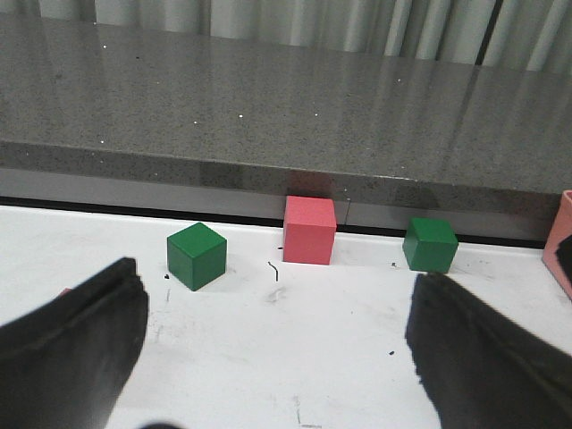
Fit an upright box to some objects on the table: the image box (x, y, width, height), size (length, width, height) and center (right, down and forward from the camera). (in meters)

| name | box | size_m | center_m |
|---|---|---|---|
| green block | [167, 223, 60, 67] | [0.049, 0.048, 0.049] | [-0.100, 0.051, 0.495] |

